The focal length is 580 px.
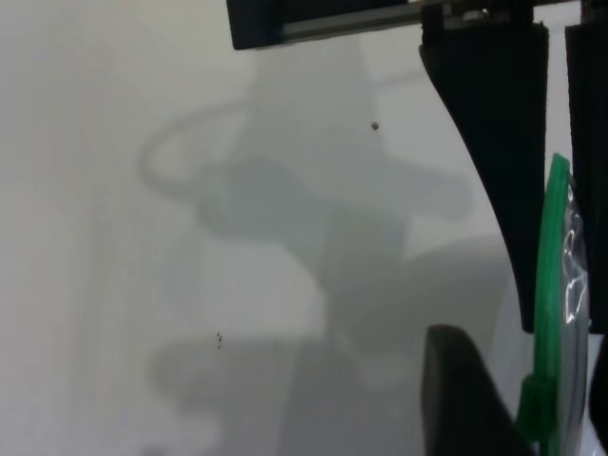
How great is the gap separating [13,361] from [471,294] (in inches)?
9.18

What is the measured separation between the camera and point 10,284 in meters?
0.29

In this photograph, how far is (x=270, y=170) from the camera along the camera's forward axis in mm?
315

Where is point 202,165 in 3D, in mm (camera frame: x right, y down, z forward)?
(-58, -37, 311)

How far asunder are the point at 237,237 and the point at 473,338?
136mm

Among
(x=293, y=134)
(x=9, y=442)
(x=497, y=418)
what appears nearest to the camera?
(x=497, y=418)

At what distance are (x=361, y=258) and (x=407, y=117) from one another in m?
0.09

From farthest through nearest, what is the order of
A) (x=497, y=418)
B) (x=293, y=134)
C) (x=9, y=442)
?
(x=293, y=134)
(x=9, y=442)
(x=497, y=418)

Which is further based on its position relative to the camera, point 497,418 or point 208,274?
point 208,274

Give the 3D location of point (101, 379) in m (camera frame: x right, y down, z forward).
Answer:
(-0.101, 0.070, 0.284)

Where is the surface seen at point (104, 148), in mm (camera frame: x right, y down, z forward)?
(-108, -45, 308)

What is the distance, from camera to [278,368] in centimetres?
29.5

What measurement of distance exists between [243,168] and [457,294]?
13.4 cm

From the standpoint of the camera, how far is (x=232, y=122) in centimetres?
31.9

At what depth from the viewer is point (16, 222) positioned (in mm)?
295

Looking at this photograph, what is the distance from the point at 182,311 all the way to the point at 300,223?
0.08 meters

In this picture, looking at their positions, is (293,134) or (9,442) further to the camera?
(293,134)

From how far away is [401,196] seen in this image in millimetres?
321

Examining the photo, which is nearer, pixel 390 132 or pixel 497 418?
pixel 497 418

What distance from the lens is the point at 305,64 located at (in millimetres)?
332

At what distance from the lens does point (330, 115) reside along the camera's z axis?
1.071 feet

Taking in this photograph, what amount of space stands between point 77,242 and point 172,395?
91 millimetres

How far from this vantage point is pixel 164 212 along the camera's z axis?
0.30 m
